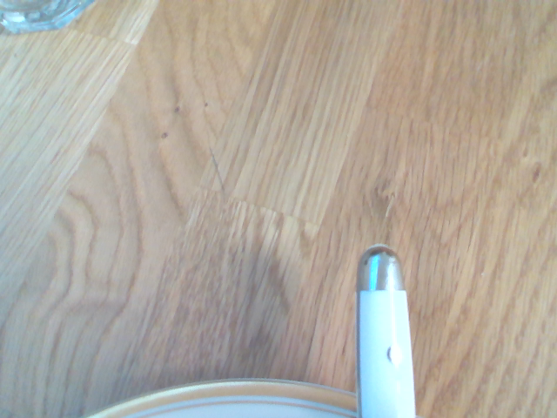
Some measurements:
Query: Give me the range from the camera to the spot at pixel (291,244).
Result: ~20 centimeters.
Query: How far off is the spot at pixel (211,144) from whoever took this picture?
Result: ~22 centimeters.
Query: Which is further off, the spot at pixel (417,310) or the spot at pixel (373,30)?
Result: The spot at pixel (373,30).
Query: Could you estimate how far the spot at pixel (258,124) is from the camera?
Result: ~22 centimeters.
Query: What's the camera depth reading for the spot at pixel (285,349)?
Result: ~19 centimeters.
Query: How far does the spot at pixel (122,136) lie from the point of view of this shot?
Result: ~22 centimeters.
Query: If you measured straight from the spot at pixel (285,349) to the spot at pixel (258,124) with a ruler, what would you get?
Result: ~9 centimeters.
